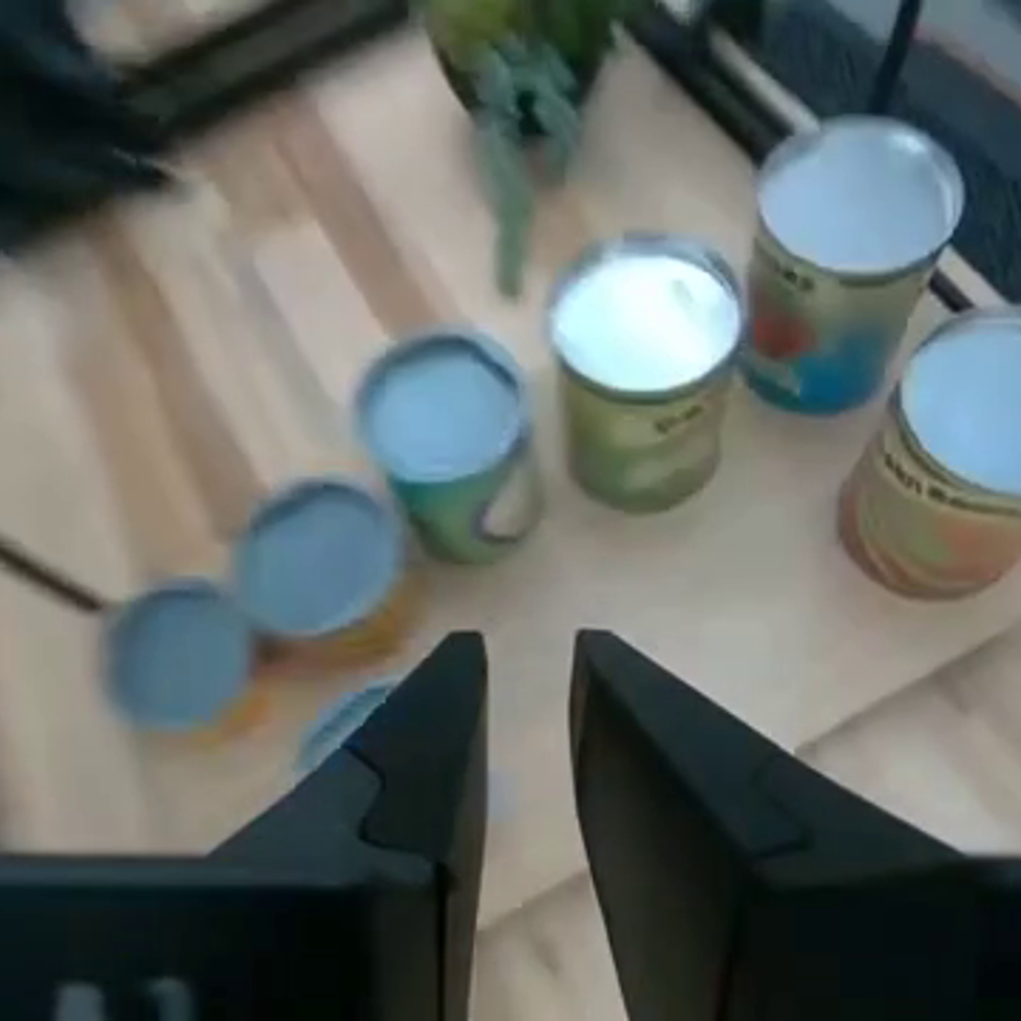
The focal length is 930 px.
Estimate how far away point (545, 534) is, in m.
0.399
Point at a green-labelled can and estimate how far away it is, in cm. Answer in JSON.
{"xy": [441, 398], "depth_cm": 34.7}
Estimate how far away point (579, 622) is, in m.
0.382
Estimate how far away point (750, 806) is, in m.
0.065
